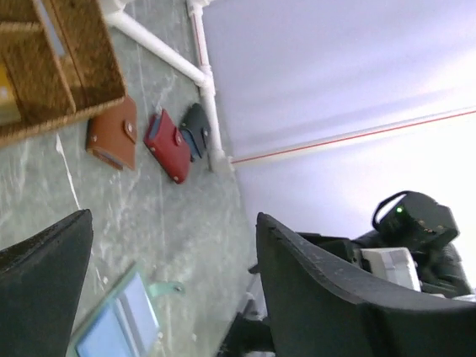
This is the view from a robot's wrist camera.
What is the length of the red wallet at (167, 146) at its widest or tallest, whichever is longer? I make the red wallet at (167, 146) about 0.110 metres.
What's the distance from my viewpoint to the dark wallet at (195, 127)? That's 0.695 metres.
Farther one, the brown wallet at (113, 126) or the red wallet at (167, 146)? The red wallet, it's more distant.
